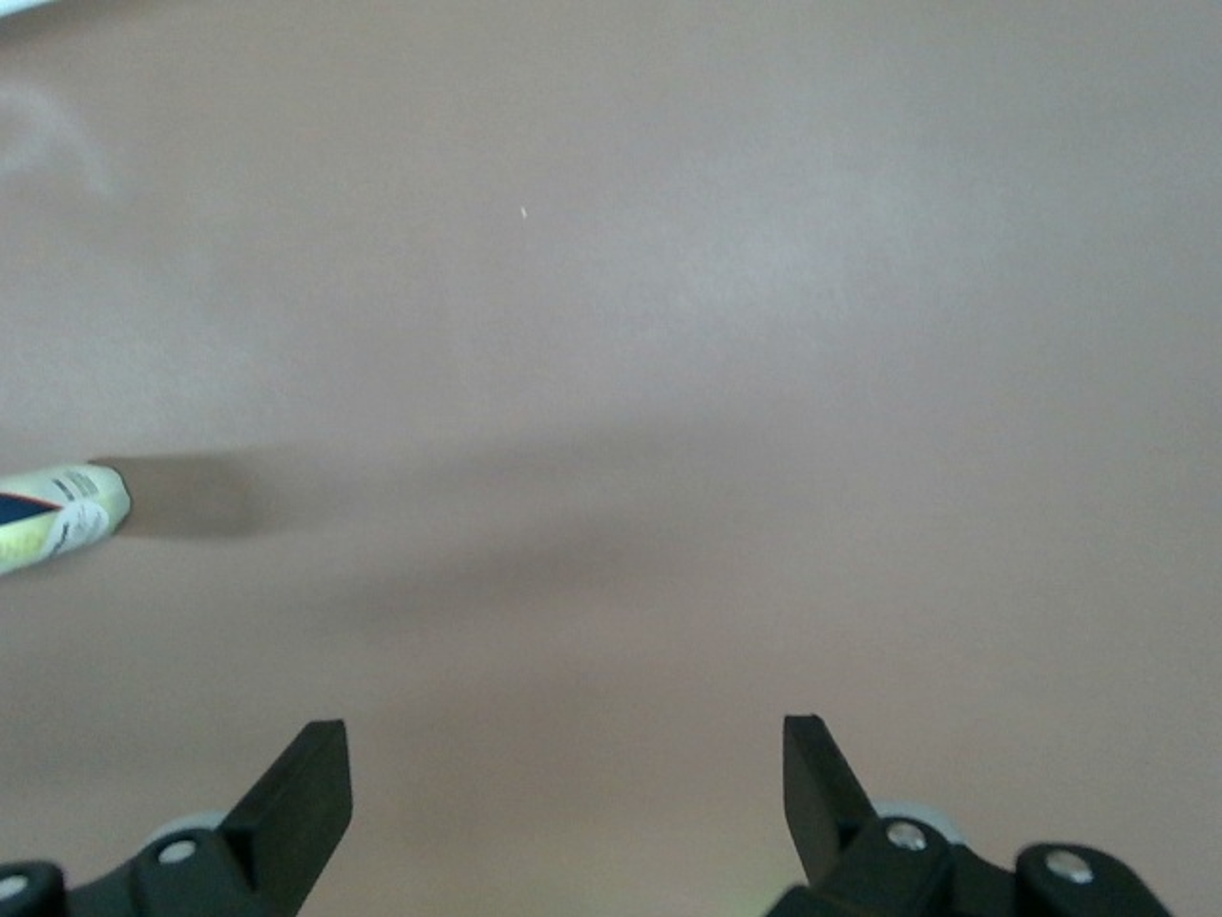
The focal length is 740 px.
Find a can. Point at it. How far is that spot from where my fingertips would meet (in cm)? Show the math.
Where the fingertips would meet: at (566, 730), depth: about 16.4 cm
Can: at (62, 512), depth: about 59.1 cm
Forward = object depth - fingertip depth = 59.1 - 16.4 = 42.7 cm
Right of the fingertips: about -43.6 cm
Down from the fingertips: about -1.8 cm
Total distance = sqrt(forward^2 + right^2 + down^2) = sqrt(42.7^2 + (-43.6)^2 + (-1.8)^2) = 61.1 cm
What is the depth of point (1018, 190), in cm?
59.0
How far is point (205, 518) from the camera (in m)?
0.674
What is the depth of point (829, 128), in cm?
59.0
